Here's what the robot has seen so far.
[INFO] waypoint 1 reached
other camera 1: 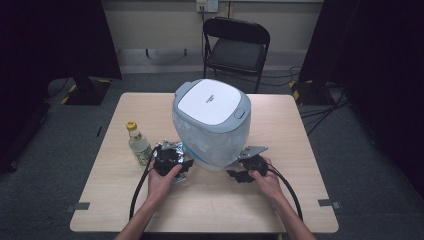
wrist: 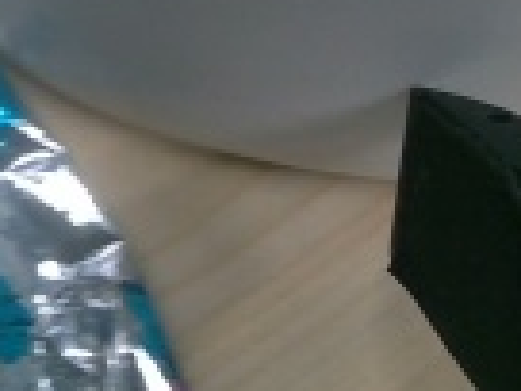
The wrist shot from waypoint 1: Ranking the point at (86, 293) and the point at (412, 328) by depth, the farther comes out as the point at (412, 328).
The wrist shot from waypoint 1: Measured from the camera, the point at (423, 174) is 10.0 centimeters away.
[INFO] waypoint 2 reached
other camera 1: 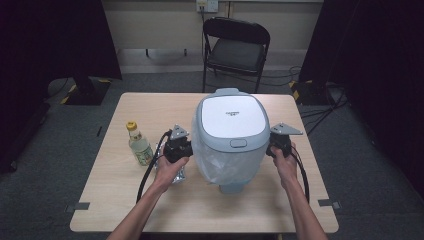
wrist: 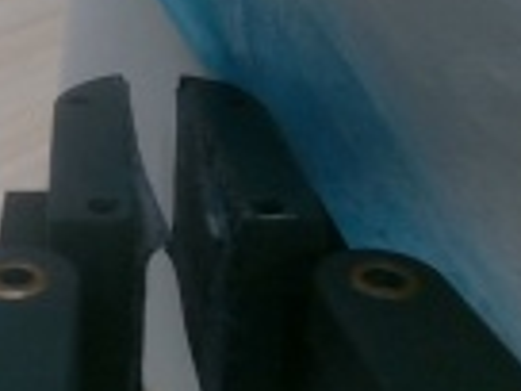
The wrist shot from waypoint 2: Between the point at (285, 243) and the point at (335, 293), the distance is 0.8 centimeters.
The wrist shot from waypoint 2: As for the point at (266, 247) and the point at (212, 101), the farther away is the point at (212, 101).
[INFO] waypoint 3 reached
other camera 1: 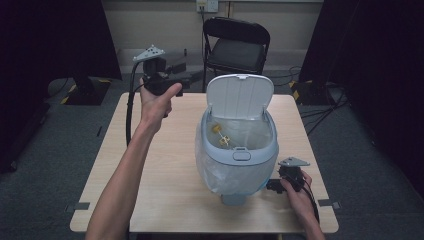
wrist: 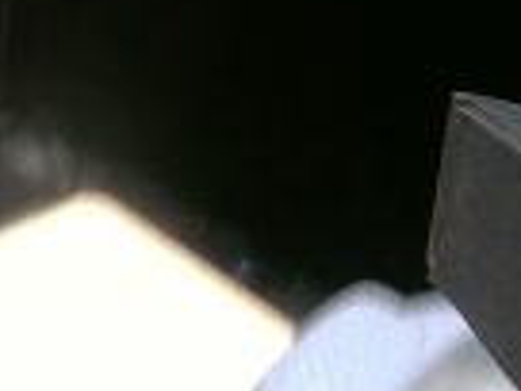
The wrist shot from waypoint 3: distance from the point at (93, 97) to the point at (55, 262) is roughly 106.3 centimeters
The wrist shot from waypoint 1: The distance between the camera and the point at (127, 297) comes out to 11.8 centimeters.
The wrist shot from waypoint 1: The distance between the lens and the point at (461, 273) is 9.4 centimeters.
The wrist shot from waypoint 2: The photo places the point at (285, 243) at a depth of 8.3 centimeters.
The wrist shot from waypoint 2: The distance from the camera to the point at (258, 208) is 8.4 centimeters.
